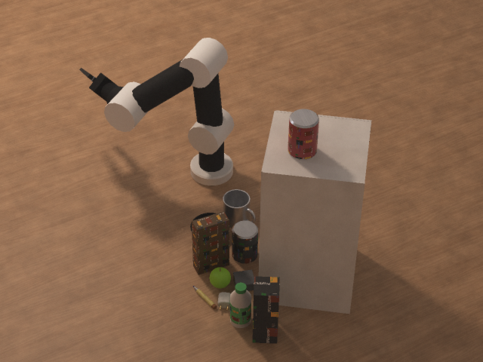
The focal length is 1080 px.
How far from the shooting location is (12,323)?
293.4 cm

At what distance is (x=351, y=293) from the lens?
291.1cm

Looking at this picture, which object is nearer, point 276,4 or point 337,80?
point 337,80

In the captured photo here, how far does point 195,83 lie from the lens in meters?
3.102

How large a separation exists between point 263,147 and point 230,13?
77.8cm

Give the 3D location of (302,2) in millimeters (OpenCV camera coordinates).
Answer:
(232, -680, 4104)

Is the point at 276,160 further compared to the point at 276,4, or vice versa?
the point at 276,4

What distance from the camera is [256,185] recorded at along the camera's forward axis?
334.7 centimetres

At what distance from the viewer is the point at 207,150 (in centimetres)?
325.7

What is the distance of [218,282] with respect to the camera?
2.998 meters

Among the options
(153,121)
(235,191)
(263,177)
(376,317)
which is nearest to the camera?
(263,177)

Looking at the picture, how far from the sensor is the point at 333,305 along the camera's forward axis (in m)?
2.954

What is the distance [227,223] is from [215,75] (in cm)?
44.0

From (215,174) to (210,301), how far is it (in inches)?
19.60

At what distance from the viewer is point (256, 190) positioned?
10.931 feet

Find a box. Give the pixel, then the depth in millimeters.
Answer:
[210, 242], 3002 millimeters

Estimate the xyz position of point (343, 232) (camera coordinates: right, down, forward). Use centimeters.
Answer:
(26.2, 13.2, 276.0)

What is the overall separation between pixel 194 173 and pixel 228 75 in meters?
0.553
